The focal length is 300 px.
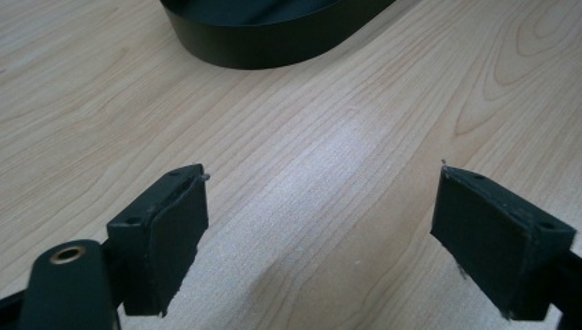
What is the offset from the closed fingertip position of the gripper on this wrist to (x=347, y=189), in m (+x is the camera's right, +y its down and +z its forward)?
(0.017, 0.004, 0.028)

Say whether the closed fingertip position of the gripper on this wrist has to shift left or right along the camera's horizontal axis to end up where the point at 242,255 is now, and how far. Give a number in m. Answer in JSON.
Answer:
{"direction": "left", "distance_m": 0.031}

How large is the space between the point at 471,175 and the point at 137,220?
88 millimetres

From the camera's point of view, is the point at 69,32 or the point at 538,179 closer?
the point at 538,179

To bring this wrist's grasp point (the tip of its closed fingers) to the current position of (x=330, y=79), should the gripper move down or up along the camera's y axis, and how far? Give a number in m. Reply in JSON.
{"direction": "up", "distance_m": 0.060}

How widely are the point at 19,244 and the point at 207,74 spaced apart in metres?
0.135

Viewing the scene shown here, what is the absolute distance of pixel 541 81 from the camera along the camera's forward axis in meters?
0.163

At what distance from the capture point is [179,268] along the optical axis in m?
0.080

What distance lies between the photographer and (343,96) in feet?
0.567

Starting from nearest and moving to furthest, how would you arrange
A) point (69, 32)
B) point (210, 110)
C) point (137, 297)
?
1. point (137, 297)
2. point (210, 110)
3. point (69, 32)

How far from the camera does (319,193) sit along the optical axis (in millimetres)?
142

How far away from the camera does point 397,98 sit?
168mm

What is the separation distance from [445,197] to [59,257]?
0.099 meters

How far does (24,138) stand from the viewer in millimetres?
184

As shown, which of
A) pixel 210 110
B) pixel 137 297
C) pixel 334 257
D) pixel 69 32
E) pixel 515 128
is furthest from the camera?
pixel 69 32

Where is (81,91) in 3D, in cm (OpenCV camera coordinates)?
(-14.3, -5.0, 20.2)

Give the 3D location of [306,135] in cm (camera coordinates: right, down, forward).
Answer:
(0.8, -1.6, 16.1)

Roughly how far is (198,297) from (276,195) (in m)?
0.055

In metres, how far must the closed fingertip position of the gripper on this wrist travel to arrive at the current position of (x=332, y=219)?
0.028

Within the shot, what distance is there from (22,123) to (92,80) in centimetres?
5.0

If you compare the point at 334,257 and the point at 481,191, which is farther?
the point at 334,257

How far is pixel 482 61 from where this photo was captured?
0.176 m

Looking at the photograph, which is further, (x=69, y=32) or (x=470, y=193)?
(x=69, y=32)

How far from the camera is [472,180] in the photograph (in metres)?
0.081

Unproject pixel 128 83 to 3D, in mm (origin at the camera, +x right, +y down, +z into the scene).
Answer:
(-110, -56, 201)

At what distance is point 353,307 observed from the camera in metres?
0.114

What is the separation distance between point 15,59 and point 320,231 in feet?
0.885
